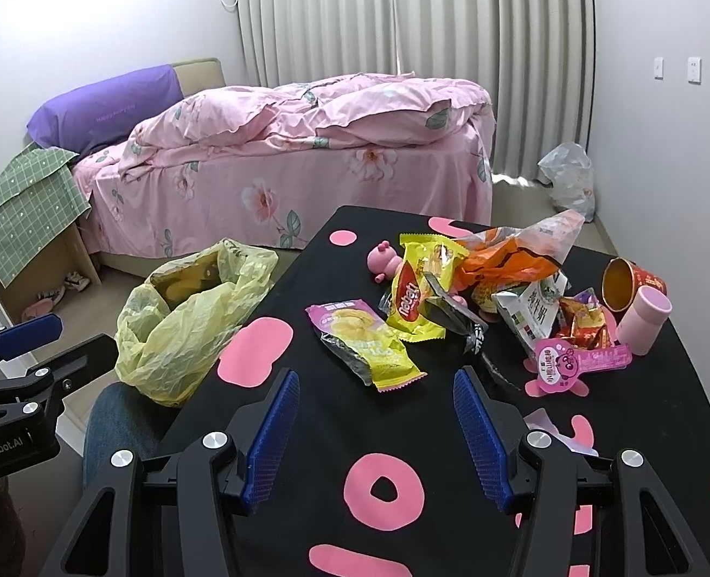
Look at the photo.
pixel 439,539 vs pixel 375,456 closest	Pixel 439,539
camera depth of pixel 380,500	18.8 cm
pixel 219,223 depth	92.0 cm
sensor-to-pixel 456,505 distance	18.3 cm
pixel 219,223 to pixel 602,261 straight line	94.5 cm
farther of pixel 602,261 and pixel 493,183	Pixel 493,183
